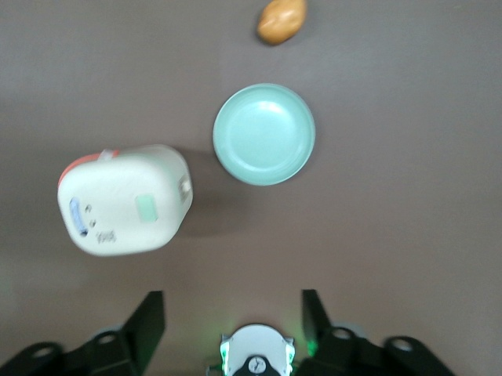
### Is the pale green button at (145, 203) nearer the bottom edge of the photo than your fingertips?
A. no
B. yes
A. no

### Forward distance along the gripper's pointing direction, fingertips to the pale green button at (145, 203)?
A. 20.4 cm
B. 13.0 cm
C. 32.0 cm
C. 32.0 cm

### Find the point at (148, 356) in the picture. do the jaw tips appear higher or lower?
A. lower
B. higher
B. higher

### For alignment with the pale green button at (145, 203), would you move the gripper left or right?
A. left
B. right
A. left

